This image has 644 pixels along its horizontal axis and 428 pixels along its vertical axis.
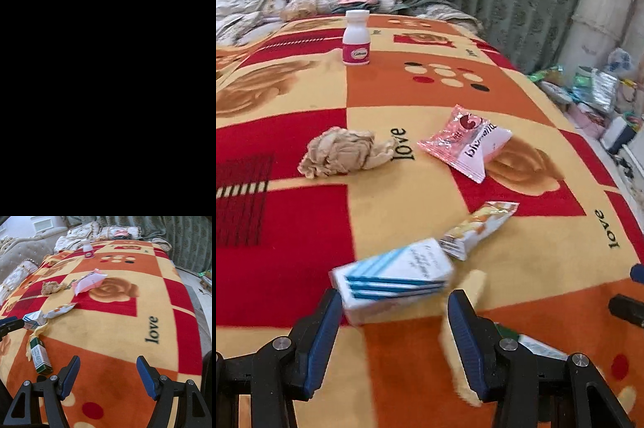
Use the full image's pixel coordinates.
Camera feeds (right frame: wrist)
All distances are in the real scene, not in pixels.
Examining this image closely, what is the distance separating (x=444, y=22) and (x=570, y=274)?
3.359 ft

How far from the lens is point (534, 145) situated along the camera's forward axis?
0.324 m

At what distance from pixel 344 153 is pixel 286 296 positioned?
0.395ft

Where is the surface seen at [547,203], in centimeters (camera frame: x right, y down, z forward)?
(12.7, -1.3, 25.7)

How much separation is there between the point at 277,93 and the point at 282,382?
37.5cm

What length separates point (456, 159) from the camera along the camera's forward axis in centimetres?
24.2

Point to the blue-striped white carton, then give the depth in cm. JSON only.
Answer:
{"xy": [394, 279], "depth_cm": 14.3}

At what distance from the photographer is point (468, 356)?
8.2cm

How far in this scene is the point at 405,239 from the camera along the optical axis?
7.64 inches

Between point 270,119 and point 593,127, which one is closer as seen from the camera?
point 270,119

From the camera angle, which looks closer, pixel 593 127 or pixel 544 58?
pixel 593 127

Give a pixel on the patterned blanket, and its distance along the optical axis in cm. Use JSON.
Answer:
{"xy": [232, 254], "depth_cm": 15.0}

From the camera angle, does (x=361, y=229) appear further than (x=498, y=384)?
Yes

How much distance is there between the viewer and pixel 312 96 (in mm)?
294

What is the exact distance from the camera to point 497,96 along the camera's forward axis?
39.2 centimetres

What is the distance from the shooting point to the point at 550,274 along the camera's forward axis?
0.670 ft

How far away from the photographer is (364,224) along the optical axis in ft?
0.636

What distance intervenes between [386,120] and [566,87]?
7.105 ft

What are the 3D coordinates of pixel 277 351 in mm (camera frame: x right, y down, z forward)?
(-48, 44, 62)
